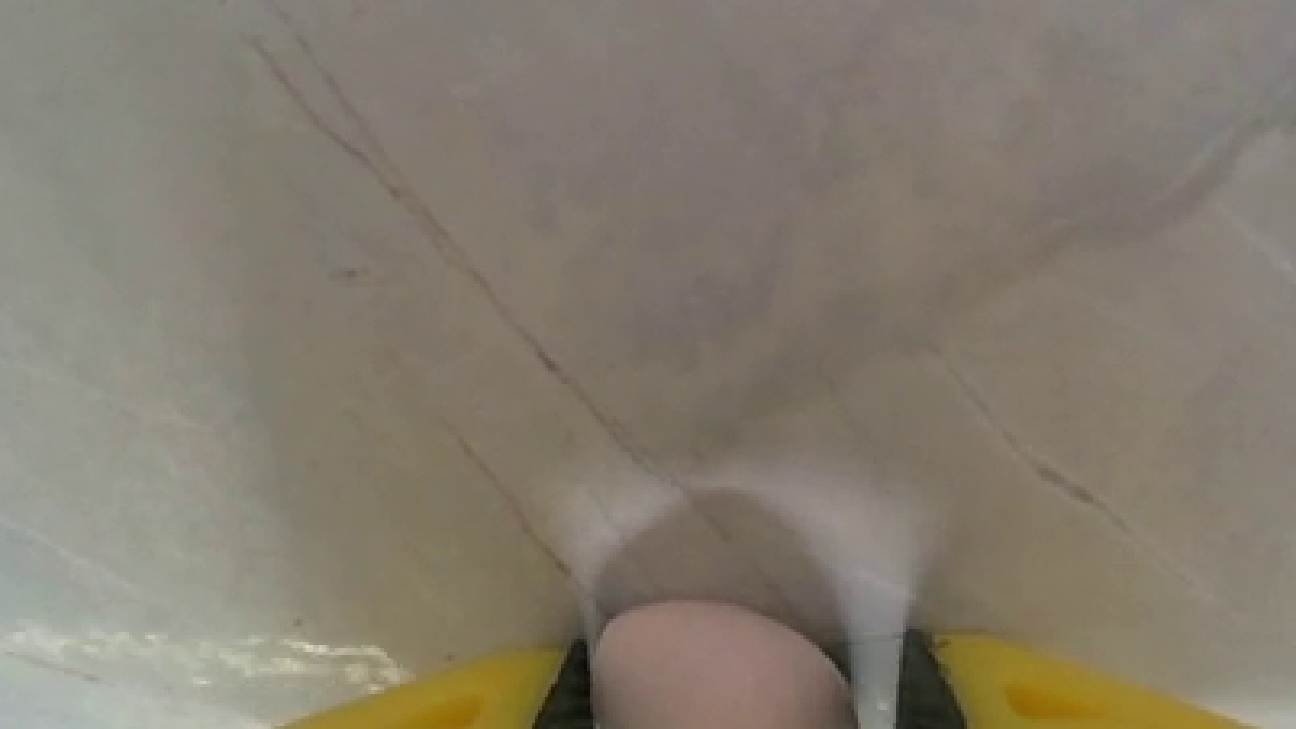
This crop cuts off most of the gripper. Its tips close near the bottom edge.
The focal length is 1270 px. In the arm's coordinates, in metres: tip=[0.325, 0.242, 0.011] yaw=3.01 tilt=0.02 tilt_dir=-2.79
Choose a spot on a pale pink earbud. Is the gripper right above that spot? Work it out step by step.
Pale pink earbud: at (710, 720)
Spot straight below the gripper: (740, 701)
Offset right in the image: about -0.003 m
Offset up in the image: about 0.006 m
Image right, in the arm's axes = (cos(yaw), sin(yaw)) = (cos(3.01), sin(3.01)) = (-0.991, 0.131)
Image up, in the arm's axes = (-sin(yaw), cos(yaw)) = (-0.131, -0.991)
Move = offset right * image right + offset up * image up = -0.003 * (-0.991, 0.131) + 0.006 * (-0.131, -0.991) = (0.002, -0.006) m
Goal = tip + move = (0.325, 0.242) + (0.002, -0.006) = (0.327, 0.236) m
Distance to move = sqrt(0.002^2 + (-0.006)^2) = 0.006 m
Lined up (within 0.02 m)? 0.006 < 0.02, so yes
